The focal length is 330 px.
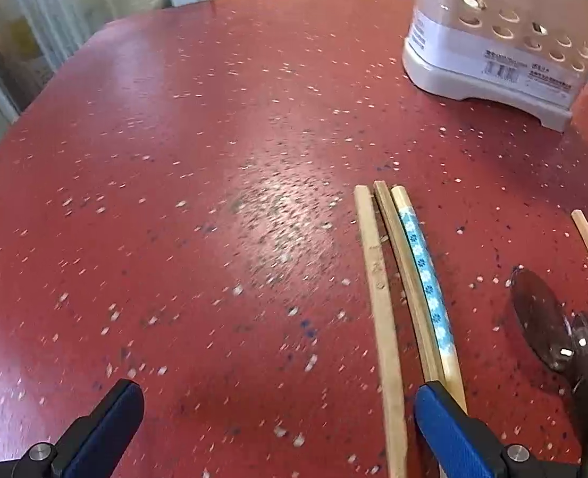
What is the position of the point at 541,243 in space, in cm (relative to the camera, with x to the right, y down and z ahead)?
(13.5, -0.3, 14.2)

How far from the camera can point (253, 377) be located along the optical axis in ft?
0.371

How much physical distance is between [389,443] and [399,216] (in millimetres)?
99

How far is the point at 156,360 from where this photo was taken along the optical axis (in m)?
0.117

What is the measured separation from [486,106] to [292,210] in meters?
0.186

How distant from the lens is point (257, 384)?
11.2 cm

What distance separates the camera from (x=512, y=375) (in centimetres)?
10.7

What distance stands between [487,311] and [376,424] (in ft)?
0.228

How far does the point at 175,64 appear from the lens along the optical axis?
0.839 feet

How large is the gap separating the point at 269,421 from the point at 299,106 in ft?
0.592

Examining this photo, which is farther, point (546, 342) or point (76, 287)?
point (76, 287)

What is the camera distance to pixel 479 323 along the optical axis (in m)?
0.121

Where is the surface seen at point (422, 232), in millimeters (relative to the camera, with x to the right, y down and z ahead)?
(60, -5, 146)

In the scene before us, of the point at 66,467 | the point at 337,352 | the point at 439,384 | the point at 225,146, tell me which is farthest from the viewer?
the point at 225,146

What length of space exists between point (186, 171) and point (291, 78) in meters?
0.112

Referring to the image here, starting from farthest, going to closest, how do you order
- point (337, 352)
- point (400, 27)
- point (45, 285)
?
point (400, 27) > point (45, 285) > point (337, 352)

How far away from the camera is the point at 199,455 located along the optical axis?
0.097 m

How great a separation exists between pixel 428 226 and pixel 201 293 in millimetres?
108

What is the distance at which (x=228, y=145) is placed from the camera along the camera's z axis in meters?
0.182

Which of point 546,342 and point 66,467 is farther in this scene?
point 546,342

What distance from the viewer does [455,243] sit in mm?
142

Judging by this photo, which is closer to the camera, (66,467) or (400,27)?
(66,467)

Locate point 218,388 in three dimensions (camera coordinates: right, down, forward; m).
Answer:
(-0.028, 0.055, 0.111)
